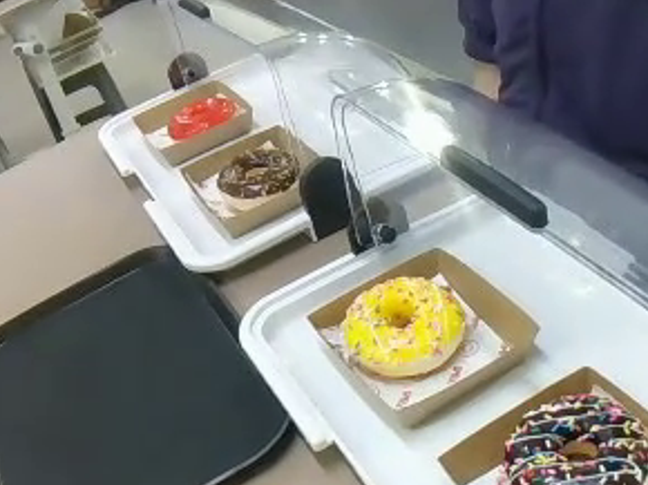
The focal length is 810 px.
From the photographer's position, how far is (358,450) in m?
0.54

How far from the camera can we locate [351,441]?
0.55 m

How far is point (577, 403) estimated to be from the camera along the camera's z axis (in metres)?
0.47

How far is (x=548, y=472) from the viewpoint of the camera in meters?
0.43
